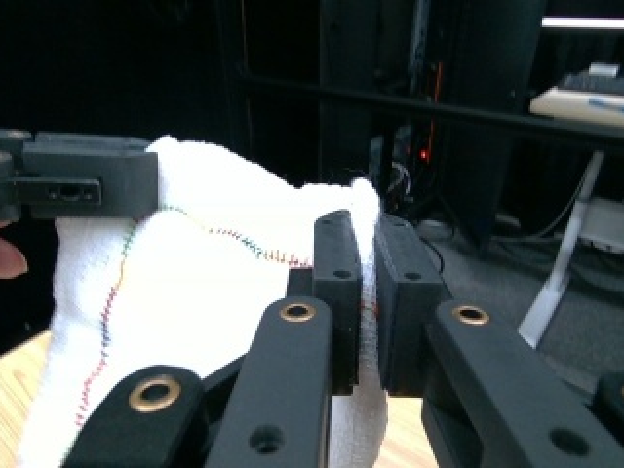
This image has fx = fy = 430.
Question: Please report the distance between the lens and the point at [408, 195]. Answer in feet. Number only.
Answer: 6.2

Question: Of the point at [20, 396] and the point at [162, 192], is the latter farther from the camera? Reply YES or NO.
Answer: NO

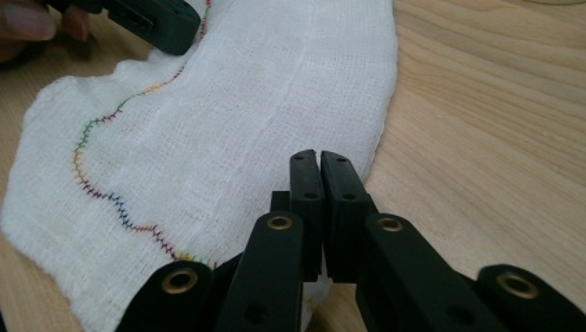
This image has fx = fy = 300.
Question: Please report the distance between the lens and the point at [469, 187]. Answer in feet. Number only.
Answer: 0.4

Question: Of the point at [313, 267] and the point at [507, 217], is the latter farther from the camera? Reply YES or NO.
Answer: YES

